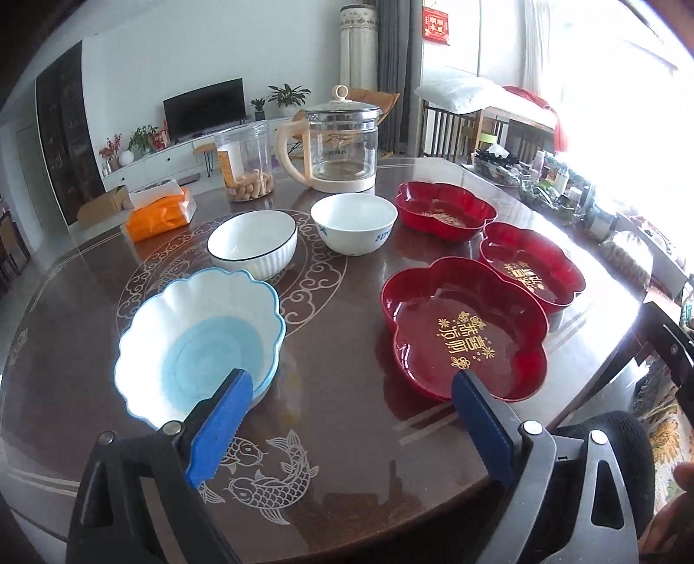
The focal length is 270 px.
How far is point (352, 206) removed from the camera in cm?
37.4

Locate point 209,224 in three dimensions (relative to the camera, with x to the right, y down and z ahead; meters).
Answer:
(-0.264, -0.138, 0.435)

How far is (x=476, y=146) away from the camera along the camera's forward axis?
161.1 cm

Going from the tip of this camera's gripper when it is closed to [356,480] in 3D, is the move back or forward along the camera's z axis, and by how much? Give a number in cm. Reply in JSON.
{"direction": "forward", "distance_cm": 3.8}

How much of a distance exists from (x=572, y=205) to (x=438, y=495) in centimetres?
91.3

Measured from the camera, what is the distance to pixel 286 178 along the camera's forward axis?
576 millimetres

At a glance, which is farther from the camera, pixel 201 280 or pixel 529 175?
pixel 529 175

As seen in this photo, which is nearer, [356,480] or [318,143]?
[356,480]

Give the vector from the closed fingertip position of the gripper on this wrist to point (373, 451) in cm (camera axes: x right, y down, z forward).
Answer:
(1.7, 8.5, 5.5)

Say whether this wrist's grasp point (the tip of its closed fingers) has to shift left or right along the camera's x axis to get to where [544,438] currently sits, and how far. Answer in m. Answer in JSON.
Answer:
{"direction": "right", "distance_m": 0.061}

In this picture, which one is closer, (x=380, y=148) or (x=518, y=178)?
(x=518, y=178)

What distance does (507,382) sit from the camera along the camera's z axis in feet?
0.702

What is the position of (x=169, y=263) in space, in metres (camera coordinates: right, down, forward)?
(-0.292, -0.057, 0.356)

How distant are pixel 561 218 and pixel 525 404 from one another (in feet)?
2.164

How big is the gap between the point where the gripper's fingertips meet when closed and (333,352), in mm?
124

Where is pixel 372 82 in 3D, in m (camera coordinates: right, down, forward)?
(0.210, -2.164, 2.019)

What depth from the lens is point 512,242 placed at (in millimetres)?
363

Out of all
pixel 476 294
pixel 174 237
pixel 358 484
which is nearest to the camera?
pixel 358 484

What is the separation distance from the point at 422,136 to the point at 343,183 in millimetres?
2159

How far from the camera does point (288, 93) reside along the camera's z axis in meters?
2.074

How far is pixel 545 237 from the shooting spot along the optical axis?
345 mm

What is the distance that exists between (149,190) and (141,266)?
15.8cm

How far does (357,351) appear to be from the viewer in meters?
0.253

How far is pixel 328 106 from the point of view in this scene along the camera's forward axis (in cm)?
40.3

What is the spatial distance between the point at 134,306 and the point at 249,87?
278.4cm

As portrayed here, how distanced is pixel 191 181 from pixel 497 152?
258.0cm

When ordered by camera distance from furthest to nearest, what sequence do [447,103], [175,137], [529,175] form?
1. [175,137]
2. [447,103]
3. [529,175]
